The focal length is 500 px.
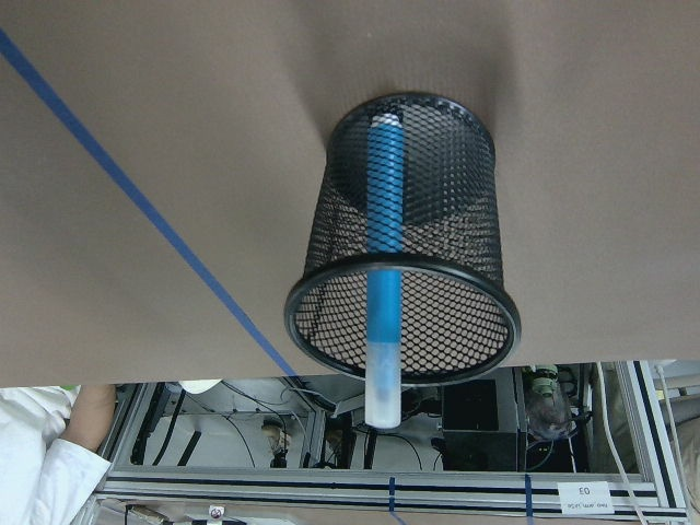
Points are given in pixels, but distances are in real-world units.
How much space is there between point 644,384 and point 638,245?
838 millimetres

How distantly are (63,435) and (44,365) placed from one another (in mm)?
799

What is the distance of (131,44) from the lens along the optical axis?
0.737 ft

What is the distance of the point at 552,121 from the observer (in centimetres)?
23.3

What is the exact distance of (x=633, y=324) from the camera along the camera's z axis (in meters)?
0.35

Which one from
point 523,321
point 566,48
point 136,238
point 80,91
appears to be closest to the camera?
point 566,48

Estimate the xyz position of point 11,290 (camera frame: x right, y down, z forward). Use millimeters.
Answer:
(-272, 24, 403)

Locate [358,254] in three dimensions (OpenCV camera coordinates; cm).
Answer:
(0.3, -0.2, 17.1)

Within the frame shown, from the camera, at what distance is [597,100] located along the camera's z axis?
222 mm

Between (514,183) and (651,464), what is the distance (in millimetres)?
861

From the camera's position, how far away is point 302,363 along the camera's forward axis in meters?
0.45

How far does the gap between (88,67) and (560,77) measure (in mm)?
214

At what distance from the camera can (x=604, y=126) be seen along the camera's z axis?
0.23 m

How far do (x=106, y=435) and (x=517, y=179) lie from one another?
4.231ft

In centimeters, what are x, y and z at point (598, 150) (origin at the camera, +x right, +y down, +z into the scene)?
(11.9, -5.3, 24.1)

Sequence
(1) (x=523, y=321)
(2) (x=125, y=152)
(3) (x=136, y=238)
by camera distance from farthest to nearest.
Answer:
1. (1) (x=523, y=321)
2. (3) (x=136, y=238)
3. (2) (x=125, y=152)

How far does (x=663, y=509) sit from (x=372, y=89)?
0.94 m

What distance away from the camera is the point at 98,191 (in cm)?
30.3

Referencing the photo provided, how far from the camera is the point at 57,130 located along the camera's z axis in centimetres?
26.8

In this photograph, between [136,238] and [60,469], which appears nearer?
[136,238]

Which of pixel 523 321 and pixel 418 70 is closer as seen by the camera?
pixel 418 70

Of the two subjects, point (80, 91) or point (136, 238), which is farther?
point (136, 238)

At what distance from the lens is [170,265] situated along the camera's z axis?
35.4cm
